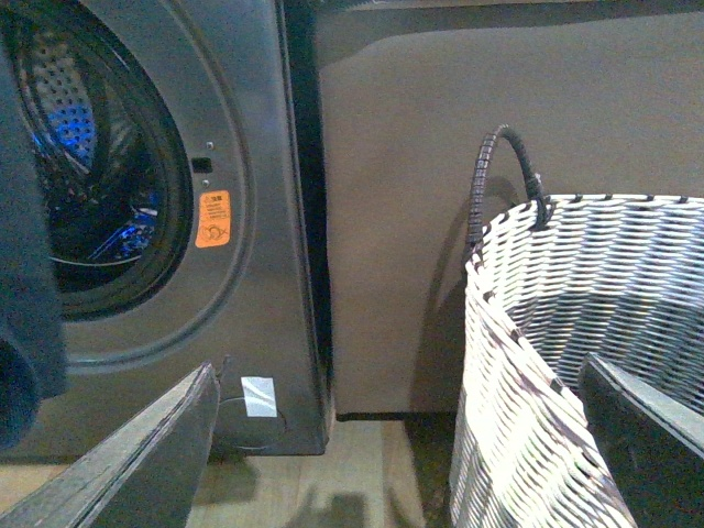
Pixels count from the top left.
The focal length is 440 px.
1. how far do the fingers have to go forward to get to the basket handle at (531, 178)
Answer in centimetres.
Roughly 31.9 centimetres ahead of the tips.
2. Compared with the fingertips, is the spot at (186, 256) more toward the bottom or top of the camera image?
The spot at (186, 256) is nearer the top of the camera image than the fingertips.
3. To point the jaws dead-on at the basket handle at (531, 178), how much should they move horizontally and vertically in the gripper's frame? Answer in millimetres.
The gripper should go 158 millimetres to the right and 61 millimetres down.
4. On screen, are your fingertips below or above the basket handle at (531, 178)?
The fingertips appear below the basket handle at (531, 178) in the shot.
